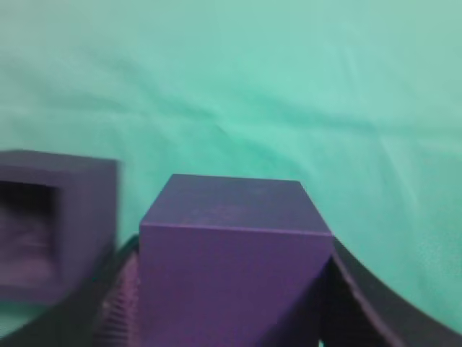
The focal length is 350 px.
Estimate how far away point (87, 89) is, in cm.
27.8
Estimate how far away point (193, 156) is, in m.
0.28
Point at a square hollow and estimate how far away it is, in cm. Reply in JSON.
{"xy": [27, 205], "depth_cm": 23.9}
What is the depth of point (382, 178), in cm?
28.3
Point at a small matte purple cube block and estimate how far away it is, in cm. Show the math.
Pixel: (236, 249)
Edge pixels: (140, 260), (327, 260)
Size in the image = 327 - 140 = 187 px
True size ≈ 5.1 cm
Depth = focal length * true size / size in the image = 350 * 5.1 / 187 = 9.5 cm
